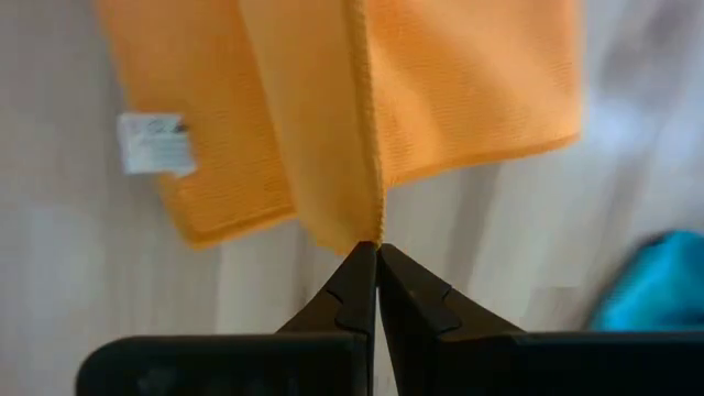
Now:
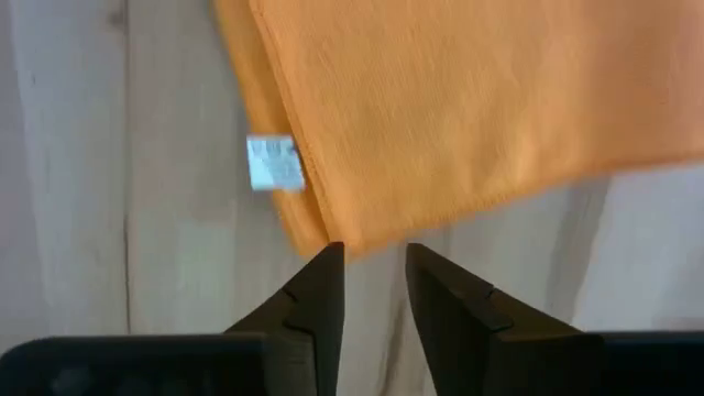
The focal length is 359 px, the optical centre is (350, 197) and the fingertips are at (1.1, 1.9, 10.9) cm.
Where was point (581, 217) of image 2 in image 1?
[474, 198]
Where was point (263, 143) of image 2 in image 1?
[144, 121]
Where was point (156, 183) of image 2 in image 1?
out of view
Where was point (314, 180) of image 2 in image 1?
[206, 163]
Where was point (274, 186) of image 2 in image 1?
[157, 168]
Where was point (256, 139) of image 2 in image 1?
[135, 116]
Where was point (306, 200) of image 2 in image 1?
[197, 184]
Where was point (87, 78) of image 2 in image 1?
out of view
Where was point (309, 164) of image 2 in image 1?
[201, 144]
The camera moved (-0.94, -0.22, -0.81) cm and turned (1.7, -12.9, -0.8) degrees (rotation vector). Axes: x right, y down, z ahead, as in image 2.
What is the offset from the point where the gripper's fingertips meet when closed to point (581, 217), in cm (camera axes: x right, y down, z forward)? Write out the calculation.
In image 1: (474, 198)
Lens distortion: small
Without the rotation = (474, 198) rotated by (-1.7, 12.9, 0.8) degrees = (574, 212)
Shift in x = 574 - 581 = -7 px, too small to triangulate
Estimated depth ≈ 16.9 cm
Right of the camera = (x - centre x) × depth / focal length = (581 - 350) × 16.9 / 359 = 10.9 cm
Down from the camera = (y - centre y) × depth / focal length = (217 - 197) × 16.9 / 359 = 0.9 cm
Offset = (right, down, depth) - fingertips = (10.9, 0.9, 16.9) - (1.1, 1.9, 10.9) = (9.8, -1.0, 6.0) cm
Between the fingers? no
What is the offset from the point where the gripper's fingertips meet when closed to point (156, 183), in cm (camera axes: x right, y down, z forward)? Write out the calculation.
In image 1: out of view, so can't triangulate
Estimated depth ≈ 15.8 cm
Right of the camera = (x - centre x) × depth / focal length = (156 - 350) × 15.8 / 359 = -8.5 cm
Down from the camera = (y - centre y) × depth / focal length = (183 - 197) × 15.8 / 359 = -0.6 cm
Offset = (right, down, depth) - fingertips = (-8.5, -0.6, 15.8) - (1.1, 1.9, 10.9) = (-9.6, -2.5, 4.9) cm
Between the fingers? no
